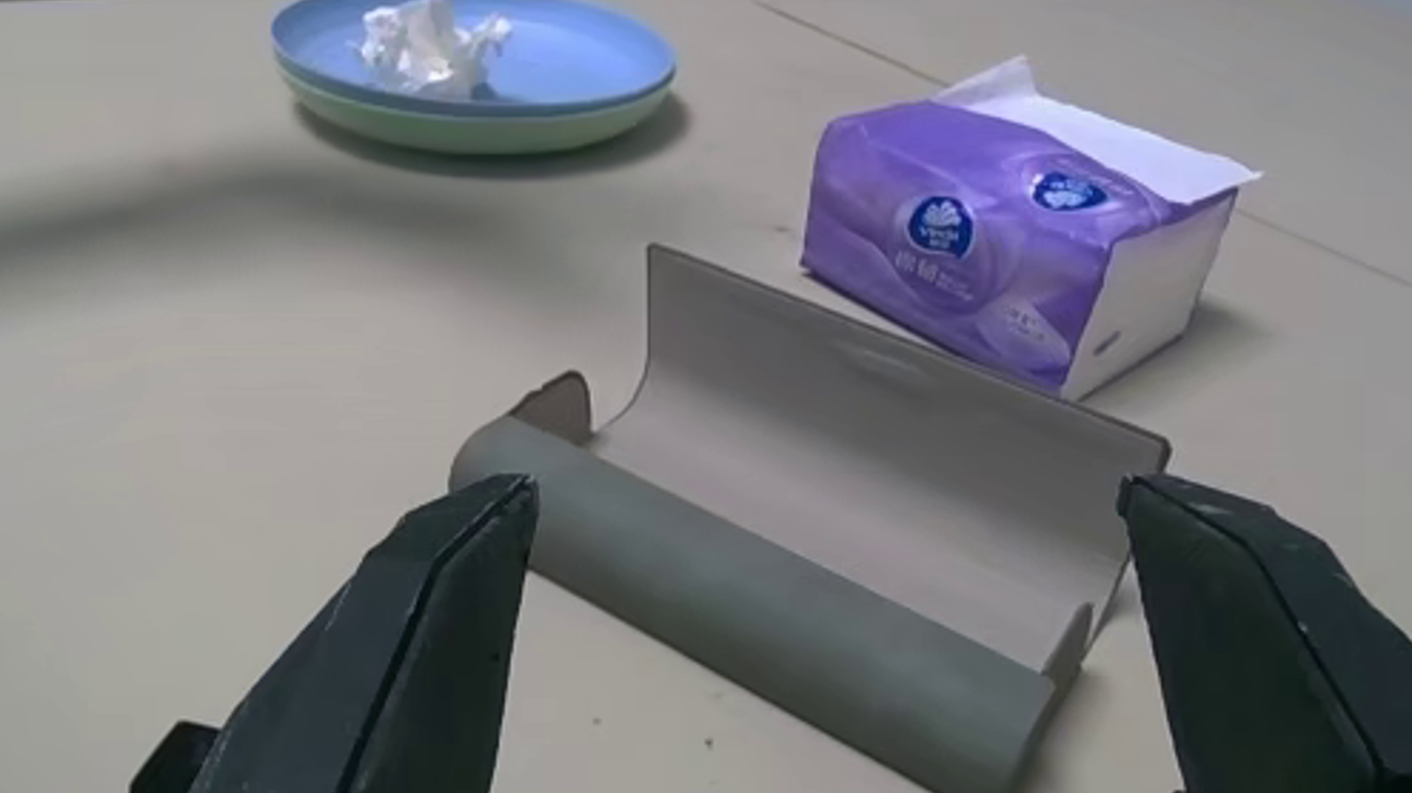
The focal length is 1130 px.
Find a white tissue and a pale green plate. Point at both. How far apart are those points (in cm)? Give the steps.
White tissue: at (415, 47), depth: about 48.6 cm
Pale green plate: at (380, 124), depth: about 48.2 cm
Gap in the image plane: about 3.7 cm
Depth gap = 48.6 - 48.2 = 0.4 cm
Straight-line distance = sqrt(gap in the image plane^2 + depth gap^2) = sqrt(3.7^2 + 0.4^2) = 3.7 cm
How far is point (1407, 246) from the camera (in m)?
0.536
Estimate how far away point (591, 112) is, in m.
0.490
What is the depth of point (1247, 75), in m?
0.783
